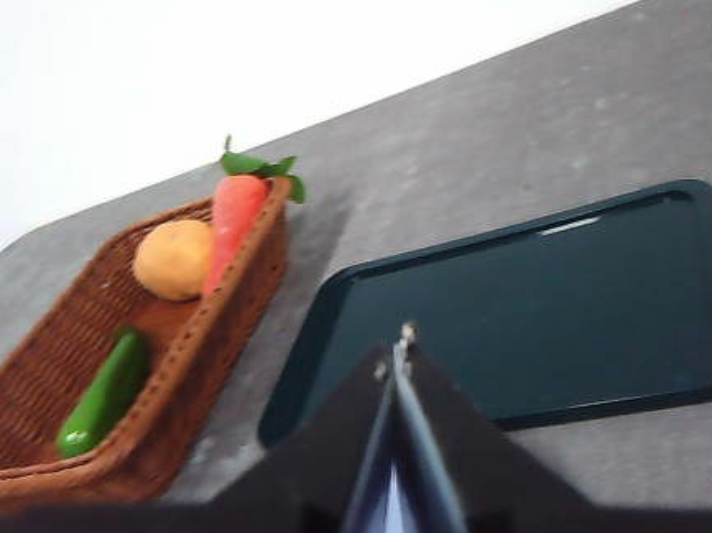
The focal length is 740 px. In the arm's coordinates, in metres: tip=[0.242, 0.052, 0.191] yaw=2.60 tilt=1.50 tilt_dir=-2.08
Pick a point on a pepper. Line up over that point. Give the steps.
Pepper: pixel (120, 377)
Where the gripper would land: below the image
Error right in the image ≈ -0.257 m
Error up in the image ≈ 0.289 m
Image right, in the arm's axes = (cos(yaw), sin(yaw)) = (cos(2.60), sin(2.60)) = (-0.857, 0.516)
Image up, in the arm's axes = (-sin(yaw), cos(yaw)) = (-0.516, -0.857)
Move = error right · image right + error up · image up = -0.257 · (-0.857, 0.516) + 0.289 · (-0.516, -0.857) = (0.071, -0.380) m
Target = tip + move = (0.242, 0.052) + (0.071, -0.380) = (0.313, -0.328) m
Length of the move = √(0.071² + (-0.380)²) = 0.387 m
Already lined up (within 0.02 m)? 0.387 ≥ 0.02, so no
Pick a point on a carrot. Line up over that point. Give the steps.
Carrot: pixel (240, 194)
Where the gripper would land: below the image
Error right in the image ≈ -0.161 m
Error up in the image ≈ 0.394 m
Image right, in the arm's axes = (cos(yaw), sin(yaw)) = (cos(2.60), sin(2.60)) = (-0.857, 0.516)
Image up, in the arm's axes = (-sin(yaw), cos(yaw)) = (-0.516, -0.857)
Move = error right · image right + error up · image up = -0.161 · (-0.857, 0.516) + 0.394 · (-0.516, -0.857) = (-0.065, -0.421) m
Target = tip + move = (0.242, 0.052) + (-0.065, -0.421) = (0.177, -0.369) m
Length of the move = √((-0.065)² + (-0.421)²) = 0.426 m
Already lined up (within 0.02 m)? 0.426 ≥ 0.02, so no
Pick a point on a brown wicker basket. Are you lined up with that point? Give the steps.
Brown wicker basket: pixel (120, 468)
Where the gripper would land: below the image
Error right in the image ≈ -0.208 m
Error up in the image ≈ 0.179 m
Image right, in the arm's axes = (cos(yaw), sin(yaw)) = (cos(2.60), sin(2.60)) = (-0.857, 0.516)
Image up, in the arm's axes = (-sin(yaw), cos(yaw)) = (-0.516, -0.857)
Move = error right · image right + error up · image up = -0.208 · (-0.857, 0.516) + 0.179 · (-0.516, -0.857) = (0.086, -0.261) m
Target = tip + move = (0.242, 0.052) + (0.086, -0.261) = (0.328, -0.209) m
Length of the move = √(0.086² + (-0.261)²) = 0.275 m
Lined up (within 0.02 m)? 0.275 ≥ 0.02, so no
